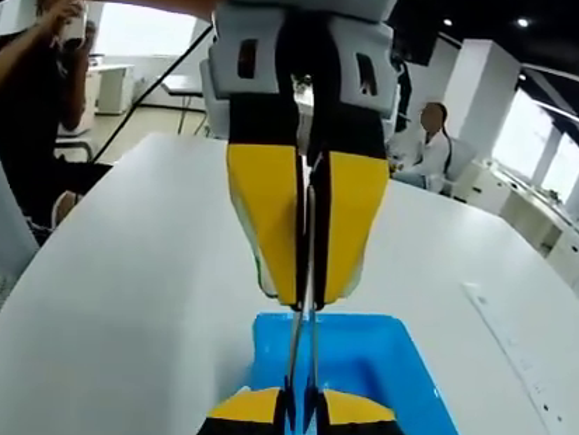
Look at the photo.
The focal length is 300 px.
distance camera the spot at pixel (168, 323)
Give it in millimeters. ~224 mm.
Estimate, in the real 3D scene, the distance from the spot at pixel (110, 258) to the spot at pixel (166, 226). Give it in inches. ~3.5 in.
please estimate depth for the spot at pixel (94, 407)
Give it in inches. ~5.4 in.
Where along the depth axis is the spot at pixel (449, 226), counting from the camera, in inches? ~24.2 in.
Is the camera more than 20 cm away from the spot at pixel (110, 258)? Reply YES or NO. YES.
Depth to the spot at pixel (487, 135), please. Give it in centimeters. ~350.8 cm.
